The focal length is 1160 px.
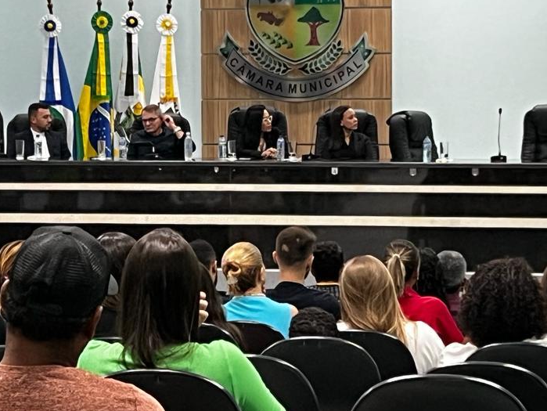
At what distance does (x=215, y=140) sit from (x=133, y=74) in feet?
3.53

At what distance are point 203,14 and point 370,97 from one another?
6.07ft

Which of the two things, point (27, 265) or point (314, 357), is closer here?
point (27, 265)

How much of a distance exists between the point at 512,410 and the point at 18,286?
98 centimetres

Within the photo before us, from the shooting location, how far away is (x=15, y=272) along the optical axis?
194cm

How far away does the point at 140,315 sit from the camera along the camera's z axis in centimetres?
256

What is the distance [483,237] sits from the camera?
27.1 feet

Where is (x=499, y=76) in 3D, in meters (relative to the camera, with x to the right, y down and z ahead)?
(2.17, -1.24, 11.02)

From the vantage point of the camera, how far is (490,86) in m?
11.0

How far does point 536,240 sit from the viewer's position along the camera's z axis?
818 centimetres

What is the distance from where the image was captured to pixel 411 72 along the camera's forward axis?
11182 mm

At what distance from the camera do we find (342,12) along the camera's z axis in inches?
441

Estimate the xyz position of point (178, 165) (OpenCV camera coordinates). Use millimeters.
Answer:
(-703, -295, 8534)

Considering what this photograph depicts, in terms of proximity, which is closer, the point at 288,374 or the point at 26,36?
the point at 288,374

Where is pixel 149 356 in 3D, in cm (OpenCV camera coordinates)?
(-27, 33, 254)

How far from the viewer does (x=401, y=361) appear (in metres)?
3.38

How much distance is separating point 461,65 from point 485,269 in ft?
26.3

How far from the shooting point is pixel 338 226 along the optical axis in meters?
8.42

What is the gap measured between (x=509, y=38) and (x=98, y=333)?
7.72 metres

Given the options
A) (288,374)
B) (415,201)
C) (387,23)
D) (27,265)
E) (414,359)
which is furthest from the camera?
(387,23)

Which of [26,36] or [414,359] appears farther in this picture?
[26,36]

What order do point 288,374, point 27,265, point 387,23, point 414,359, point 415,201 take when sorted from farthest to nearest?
1. point 387,23
2. point 415,201
3. point 414,359
4. point 288,374
5. point 27,265

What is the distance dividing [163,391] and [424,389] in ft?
1.74
